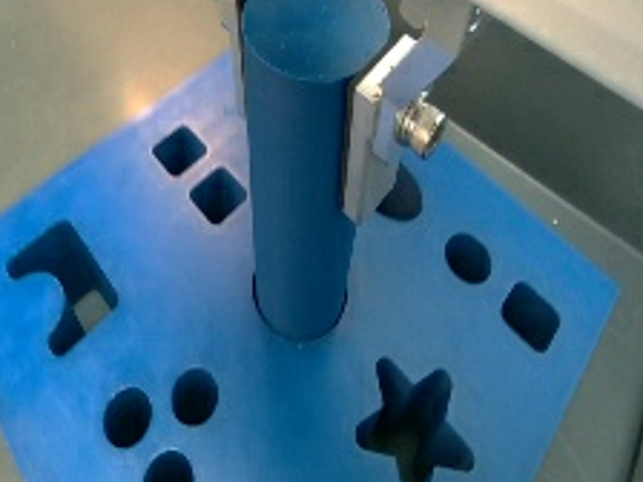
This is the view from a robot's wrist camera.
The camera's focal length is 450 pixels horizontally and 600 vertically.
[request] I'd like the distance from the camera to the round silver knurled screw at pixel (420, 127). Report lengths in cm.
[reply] About 10.5 cm
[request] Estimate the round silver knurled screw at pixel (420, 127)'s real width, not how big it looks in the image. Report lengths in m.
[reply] About 0.010 m
